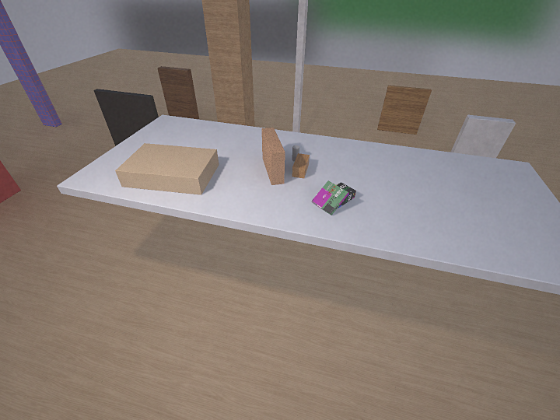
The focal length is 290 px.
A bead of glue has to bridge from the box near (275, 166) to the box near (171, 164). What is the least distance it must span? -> 5.5 inches
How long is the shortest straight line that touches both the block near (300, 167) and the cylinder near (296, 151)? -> 0.4 inches
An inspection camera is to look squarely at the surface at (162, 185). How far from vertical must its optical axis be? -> 90°
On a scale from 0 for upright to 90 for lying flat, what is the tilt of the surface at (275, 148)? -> 89°
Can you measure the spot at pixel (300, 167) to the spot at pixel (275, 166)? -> 3.3 inches
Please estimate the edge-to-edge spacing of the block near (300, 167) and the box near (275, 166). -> 1.2 inches
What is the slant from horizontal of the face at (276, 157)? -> 90°
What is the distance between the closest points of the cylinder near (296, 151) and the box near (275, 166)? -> 2.2 inches
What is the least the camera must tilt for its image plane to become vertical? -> 40°
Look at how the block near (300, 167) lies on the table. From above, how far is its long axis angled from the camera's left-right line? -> 76°
